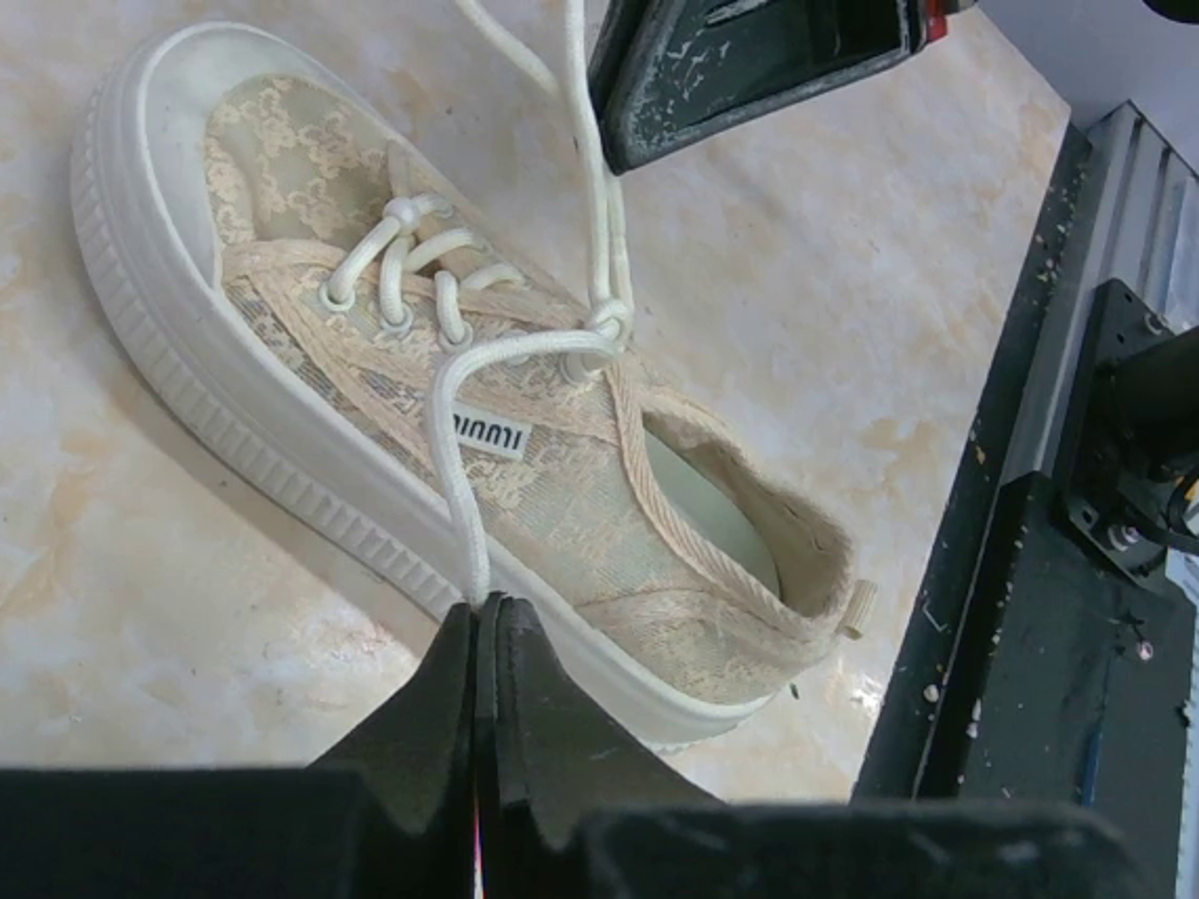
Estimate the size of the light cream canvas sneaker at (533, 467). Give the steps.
True size ≈ 22.8 cm
Opposite edges: (87, 119), (797, 673)
Size in the image = √((797 - 87)² + (673 - 119)²) = 901 px
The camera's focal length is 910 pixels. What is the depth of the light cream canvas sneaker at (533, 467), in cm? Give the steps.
Depth = focal length × true size / size in the image = 910 × 22.8 / 901 = 23.0 cm
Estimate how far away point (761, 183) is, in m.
0.411
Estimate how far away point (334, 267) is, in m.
0.228
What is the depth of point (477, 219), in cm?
25.9
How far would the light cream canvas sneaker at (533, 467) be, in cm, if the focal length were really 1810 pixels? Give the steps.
Depth = focal length × true size / size in the image = 1810 × 22.8 / 901 = 45.8 cm
